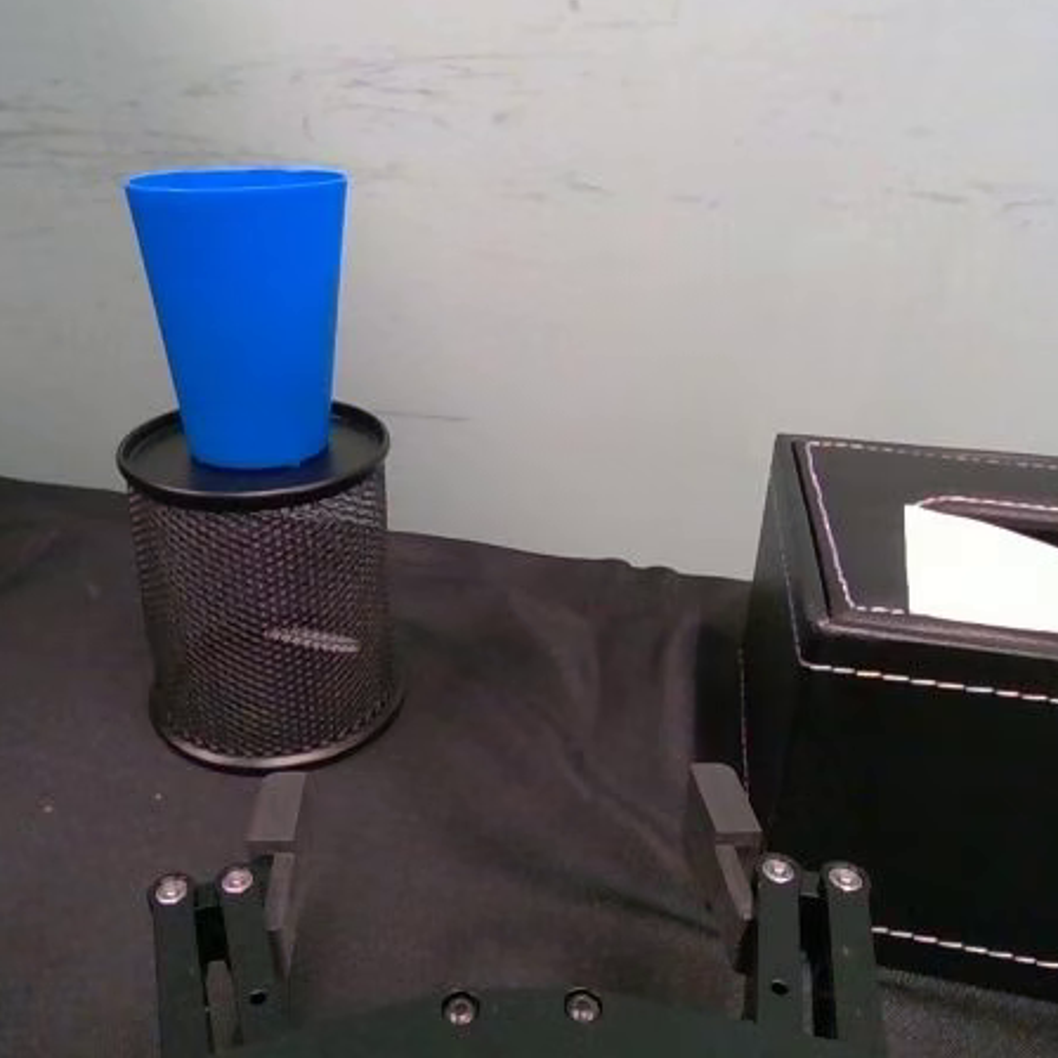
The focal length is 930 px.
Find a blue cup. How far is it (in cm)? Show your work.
Pixel: (239, 244)
Edges: (159, 318), (334, 318)
Apparent size = 334 - 159 = 175 px
Physical size ~ 4.9 cm
Depth = focal length * physical size / apparent size = 930 * 4.9 / 175 = 26.0 cm
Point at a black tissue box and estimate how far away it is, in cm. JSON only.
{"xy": [1002, 768], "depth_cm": 19.5}
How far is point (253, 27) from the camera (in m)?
0.666
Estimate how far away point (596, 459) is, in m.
0.730
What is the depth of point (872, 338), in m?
0.639
